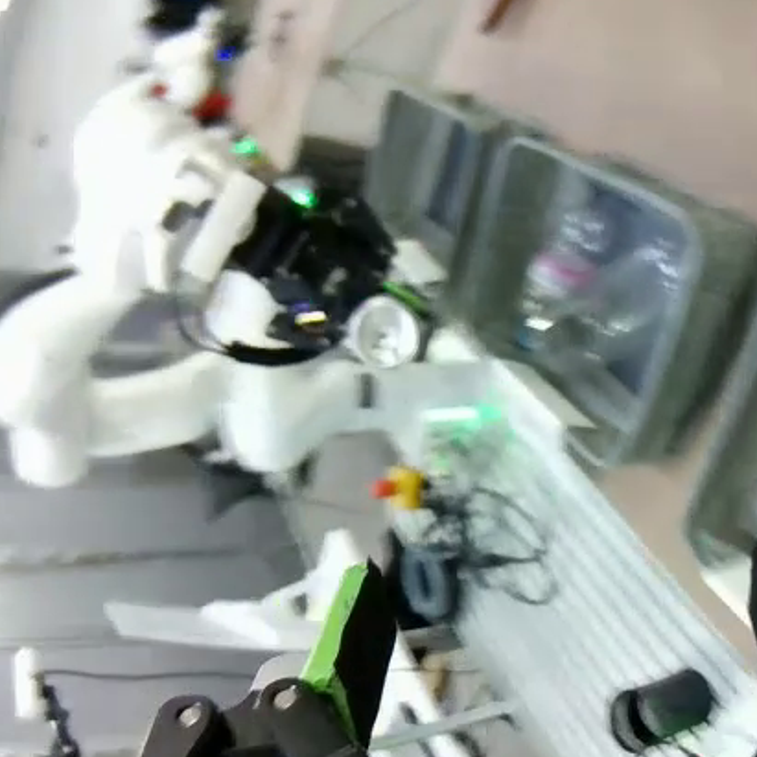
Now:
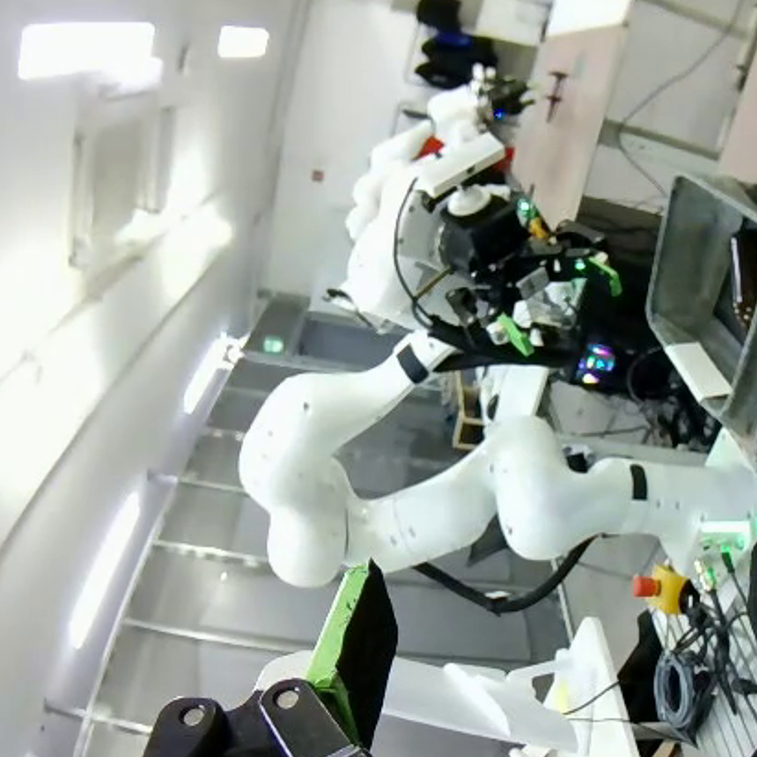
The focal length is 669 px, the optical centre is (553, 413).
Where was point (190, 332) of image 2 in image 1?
out of view
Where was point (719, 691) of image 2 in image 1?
[466, 573]
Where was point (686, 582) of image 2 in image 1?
[422, 477]
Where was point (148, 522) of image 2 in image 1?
out of view
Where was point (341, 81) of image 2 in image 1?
[68, 38]
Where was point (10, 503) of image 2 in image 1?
out of view
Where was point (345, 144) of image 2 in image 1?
[68, 104]
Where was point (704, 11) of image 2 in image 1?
out of view
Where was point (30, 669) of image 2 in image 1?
out of view
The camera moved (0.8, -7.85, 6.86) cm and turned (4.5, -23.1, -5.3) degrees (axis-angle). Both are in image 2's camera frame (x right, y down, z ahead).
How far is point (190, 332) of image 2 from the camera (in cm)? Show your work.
In image 1: out of view, so can't triangulate
Estimated depth ~ 389.1 cm
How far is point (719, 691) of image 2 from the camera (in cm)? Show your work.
In image 1: (466, 573)
Lens distortion: too large to triangulate
Estimated depth ~ 97.8 cm
